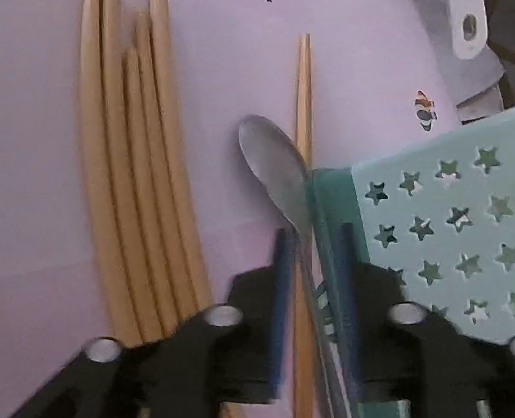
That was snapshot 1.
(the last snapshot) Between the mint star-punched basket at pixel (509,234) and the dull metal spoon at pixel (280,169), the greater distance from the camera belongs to the dull metal spoon.
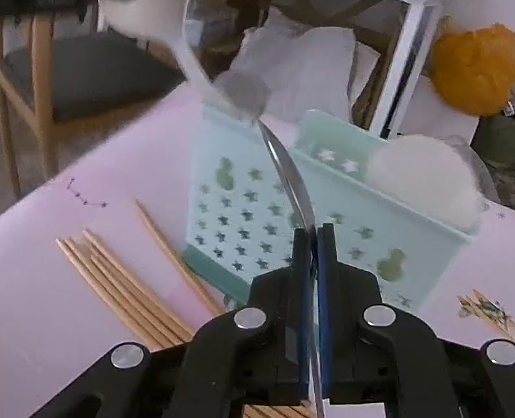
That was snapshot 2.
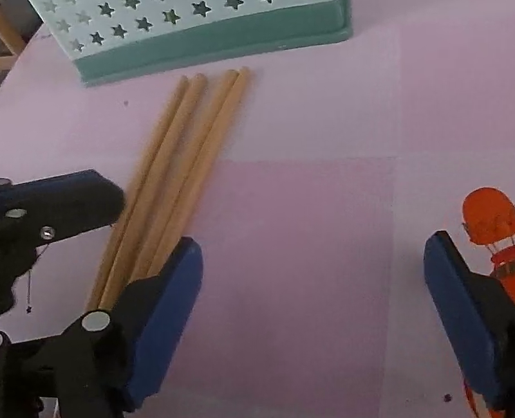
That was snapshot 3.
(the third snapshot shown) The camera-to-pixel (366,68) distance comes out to 17 cm.
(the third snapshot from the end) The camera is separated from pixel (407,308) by 8 cm.
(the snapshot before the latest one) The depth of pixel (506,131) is 150 cm.
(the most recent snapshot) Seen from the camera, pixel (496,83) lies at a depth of 14 cm.
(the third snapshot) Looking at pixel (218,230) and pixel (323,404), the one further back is pixel (218,230).
